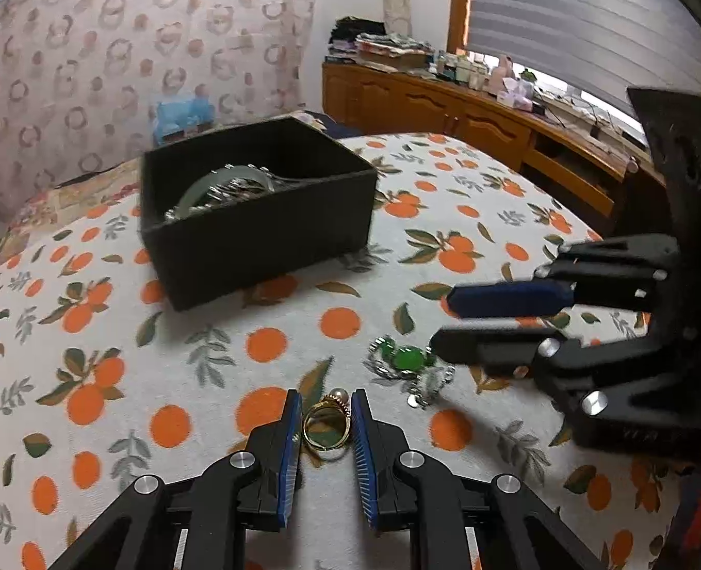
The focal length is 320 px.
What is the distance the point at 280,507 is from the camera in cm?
6.1

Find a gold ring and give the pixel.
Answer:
(325, 430)

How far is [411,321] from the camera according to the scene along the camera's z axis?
17.0 centimetres

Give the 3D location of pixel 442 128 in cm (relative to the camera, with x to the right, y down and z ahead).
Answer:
(44.8, -76.3, 135.8)

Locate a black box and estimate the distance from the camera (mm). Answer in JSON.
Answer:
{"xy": [256, 243], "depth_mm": 159}

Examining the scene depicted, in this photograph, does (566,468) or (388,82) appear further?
(388,82)

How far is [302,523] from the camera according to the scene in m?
0.094

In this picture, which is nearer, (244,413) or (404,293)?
(244,413)

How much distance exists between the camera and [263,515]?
0.190 feet

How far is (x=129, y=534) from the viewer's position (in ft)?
0.127

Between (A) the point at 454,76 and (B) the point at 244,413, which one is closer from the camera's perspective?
(B) the point at 244,413

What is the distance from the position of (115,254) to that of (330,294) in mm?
167

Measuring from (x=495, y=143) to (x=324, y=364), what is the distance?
1365 mm

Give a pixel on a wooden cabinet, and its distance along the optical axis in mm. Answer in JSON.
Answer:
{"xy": [483, 119], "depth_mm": 1164}

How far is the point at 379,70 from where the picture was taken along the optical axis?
1508mm

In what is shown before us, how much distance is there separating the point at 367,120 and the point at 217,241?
6.276ft

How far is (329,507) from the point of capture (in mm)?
100

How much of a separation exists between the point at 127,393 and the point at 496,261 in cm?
24.8

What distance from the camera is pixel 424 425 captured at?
0.421 ft

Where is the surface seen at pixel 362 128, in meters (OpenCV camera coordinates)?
(0.088, -0.993, 1.842)
